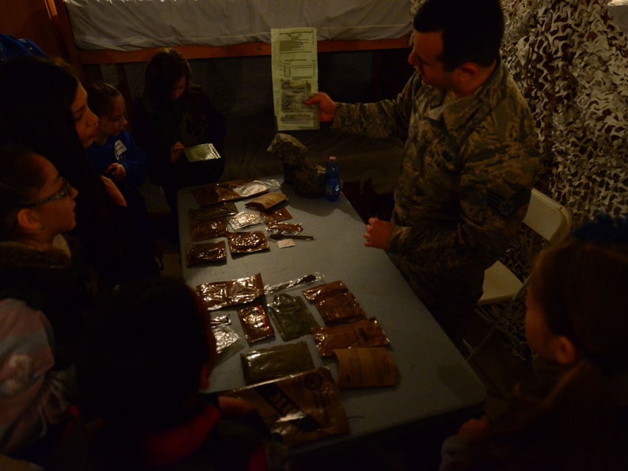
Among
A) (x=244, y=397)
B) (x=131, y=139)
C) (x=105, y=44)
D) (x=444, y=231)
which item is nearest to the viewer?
(x=244, y=397)

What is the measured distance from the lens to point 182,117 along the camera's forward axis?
2.54 m

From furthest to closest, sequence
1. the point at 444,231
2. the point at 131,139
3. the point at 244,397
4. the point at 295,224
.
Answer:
the point at 131,139 → the point at 295,224 → the point at 444,231 → the point at 244,397

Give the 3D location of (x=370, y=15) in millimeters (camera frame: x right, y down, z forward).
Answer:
(435, -1697, 3124)

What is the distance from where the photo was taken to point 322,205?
84.3 inches

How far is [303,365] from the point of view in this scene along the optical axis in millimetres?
1293

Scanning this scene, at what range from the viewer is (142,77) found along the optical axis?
3.68m

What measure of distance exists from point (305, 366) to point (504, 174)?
0.88m

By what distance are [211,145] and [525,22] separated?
6.23ft

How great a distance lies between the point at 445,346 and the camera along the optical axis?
135cm

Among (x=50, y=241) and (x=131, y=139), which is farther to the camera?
(x=131, y=139)

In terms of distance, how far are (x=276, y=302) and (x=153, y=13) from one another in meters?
2.38

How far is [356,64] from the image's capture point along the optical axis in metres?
4.23

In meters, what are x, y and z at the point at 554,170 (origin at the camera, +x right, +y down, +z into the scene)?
(1.31, -0.35, 2.18)

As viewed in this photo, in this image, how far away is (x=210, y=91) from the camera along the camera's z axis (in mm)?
3953

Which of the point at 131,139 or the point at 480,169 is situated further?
the point at 131,139

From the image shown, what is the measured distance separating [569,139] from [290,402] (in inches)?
74.1

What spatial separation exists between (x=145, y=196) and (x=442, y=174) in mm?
2598

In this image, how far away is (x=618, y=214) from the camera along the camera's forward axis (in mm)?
1813

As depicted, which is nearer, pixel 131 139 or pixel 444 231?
pixel 444 231

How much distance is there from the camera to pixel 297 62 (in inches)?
76.3

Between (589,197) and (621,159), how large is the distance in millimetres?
246

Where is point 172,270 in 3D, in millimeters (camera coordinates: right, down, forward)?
(-1095, 267, 3163)
